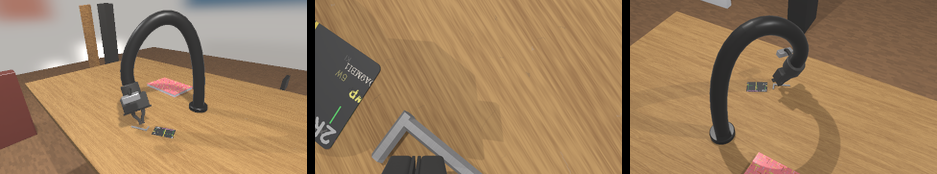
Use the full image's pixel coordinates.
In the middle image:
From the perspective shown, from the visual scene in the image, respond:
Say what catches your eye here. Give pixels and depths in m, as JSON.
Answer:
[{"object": "hex key", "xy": [450, 160], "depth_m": 0.135}]

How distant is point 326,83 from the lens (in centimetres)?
15.2

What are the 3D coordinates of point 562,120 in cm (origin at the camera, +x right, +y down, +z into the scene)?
(4.2, 1.5, 13.8)

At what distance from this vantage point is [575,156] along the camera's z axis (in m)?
0.136

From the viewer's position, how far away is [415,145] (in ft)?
0.474

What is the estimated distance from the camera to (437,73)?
14.7 cm

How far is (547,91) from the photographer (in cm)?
14.0

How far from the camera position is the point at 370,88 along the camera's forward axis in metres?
0.150

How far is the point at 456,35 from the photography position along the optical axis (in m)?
0.148

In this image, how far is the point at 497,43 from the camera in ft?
0.475
